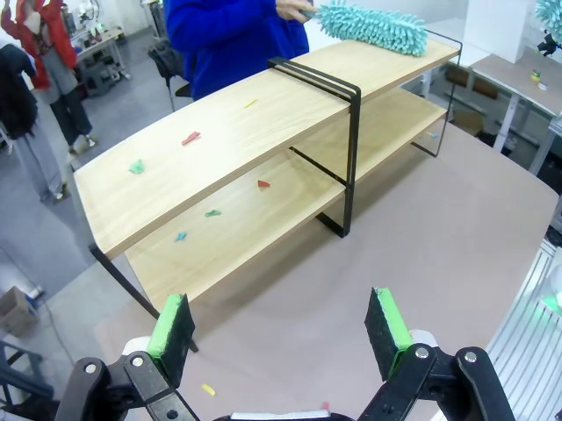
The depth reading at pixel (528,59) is 157 cm.
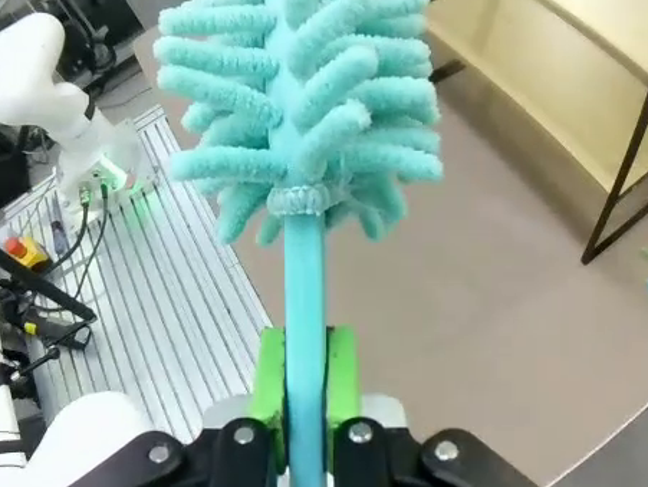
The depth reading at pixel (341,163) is 11 cm.
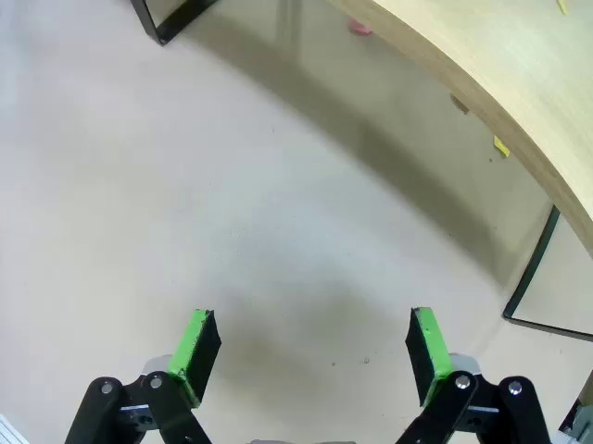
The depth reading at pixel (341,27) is 26 cm.
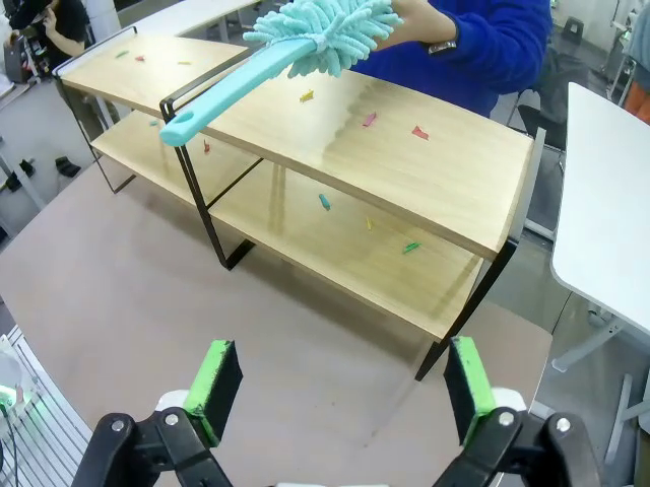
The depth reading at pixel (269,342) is 59 cm.
